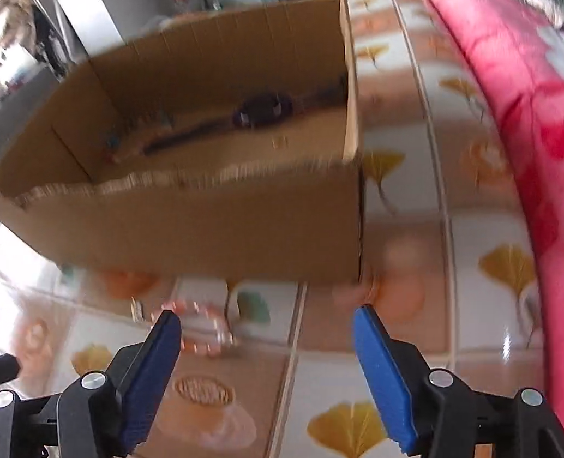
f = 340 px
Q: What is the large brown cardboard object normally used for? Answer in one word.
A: Storage
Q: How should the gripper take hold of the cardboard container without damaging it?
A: Grip one of its thin upright walls gently so the cardboard doesn't crush or bend.
Q: I want to know how far the dark watch at <262, 111> is from the camera. Measure in metres.
A: 0.320
Q: Give the 3D distance separating the dark watch at <262, 111> and the spot at <315, 121>. Measure in metres.
A: 0.054
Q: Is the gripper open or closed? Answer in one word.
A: Open
Q: what's the gap in depth from the spot at <310, 264> to the spot at <38, 243>
Measure in metres.
A: 0.046
